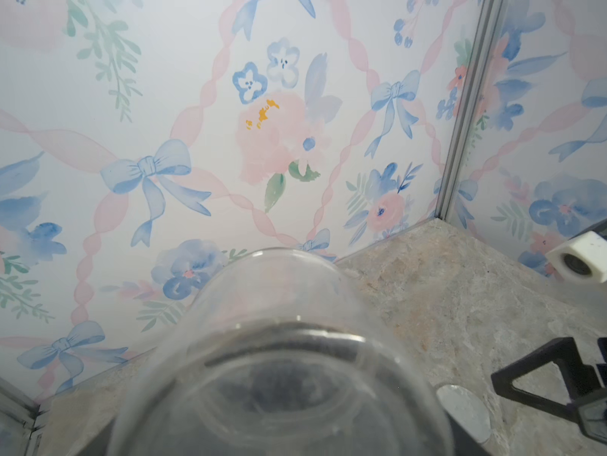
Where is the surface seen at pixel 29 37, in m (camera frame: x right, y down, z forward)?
(-0.345, -0.224, 0.305)

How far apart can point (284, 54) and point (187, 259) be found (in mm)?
423

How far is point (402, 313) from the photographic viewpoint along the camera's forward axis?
58.7cm

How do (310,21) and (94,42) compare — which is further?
(310,21)

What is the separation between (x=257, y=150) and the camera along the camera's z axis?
516 millimetres

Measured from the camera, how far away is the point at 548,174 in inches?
24.94

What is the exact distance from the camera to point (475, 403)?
1.429ft

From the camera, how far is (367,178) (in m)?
0.692

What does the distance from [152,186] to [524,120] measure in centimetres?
83.9

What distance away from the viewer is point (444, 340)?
532mm

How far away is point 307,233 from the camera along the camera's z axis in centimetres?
67.3

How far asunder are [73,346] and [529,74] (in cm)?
112.9

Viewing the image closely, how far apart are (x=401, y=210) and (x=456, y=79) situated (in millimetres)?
347

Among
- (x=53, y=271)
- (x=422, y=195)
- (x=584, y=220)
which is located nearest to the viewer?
(x=53, y=271)

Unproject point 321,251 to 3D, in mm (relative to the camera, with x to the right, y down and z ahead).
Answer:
(46, 64, 724)

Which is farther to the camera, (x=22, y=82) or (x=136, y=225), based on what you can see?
(x=136, y=225)

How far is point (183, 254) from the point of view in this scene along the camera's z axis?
52.7 cm

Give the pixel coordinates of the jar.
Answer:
(278, 375)
